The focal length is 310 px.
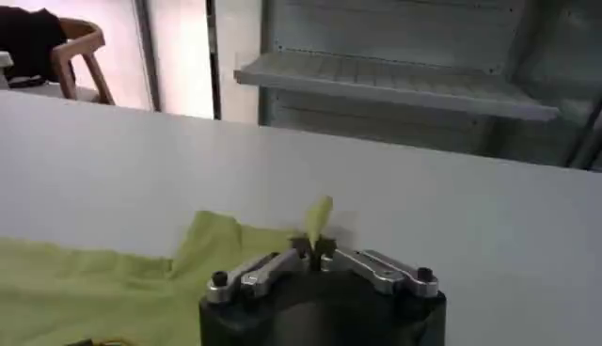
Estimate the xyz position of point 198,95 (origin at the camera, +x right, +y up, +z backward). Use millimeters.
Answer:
(-569, 445, -1657)

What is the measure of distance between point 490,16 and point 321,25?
1.905 ft

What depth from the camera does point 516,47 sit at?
104.7 centimetres

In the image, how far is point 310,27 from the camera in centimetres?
117.4

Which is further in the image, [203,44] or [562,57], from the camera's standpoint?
[203,44]

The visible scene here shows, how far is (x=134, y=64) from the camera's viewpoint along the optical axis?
65.23 inches

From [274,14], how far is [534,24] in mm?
886

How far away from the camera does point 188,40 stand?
4.987ft

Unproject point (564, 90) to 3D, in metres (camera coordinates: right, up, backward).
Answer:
(0.702, 0.238, -0.831)

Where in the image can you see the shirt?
[94, 291]

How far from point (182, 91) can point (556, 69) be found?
159.3 cm

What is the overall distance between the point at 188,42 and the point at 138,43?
0.286 metres

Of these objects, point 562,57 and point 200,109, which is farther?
point 200,109

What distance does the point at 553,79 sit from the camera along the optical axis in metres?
0.890

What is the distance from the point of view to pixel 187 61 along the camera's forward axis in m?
1.576

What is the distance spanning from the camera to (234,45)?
1.042m

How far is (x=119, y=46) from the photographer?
5.331 ft
